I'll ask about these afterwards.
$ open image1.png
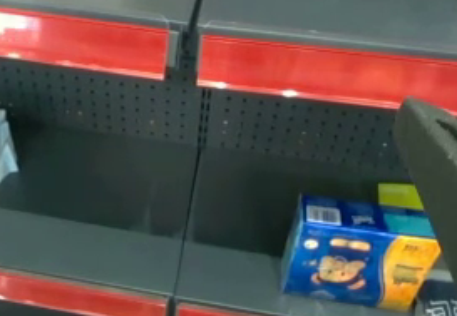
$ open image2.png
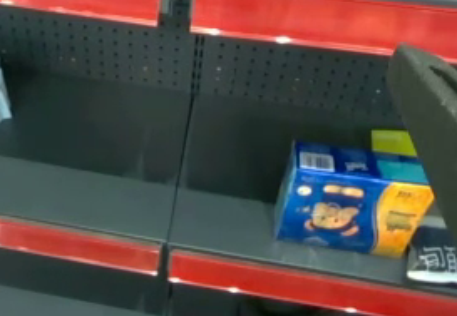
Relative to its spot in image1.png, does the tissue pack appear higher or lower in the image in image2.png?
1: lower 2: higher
2: higher
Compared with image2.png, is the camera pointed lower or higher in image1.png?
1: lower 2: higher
2: higher
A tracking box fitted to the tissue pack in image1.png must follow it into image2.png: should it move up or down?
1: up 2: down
1: up
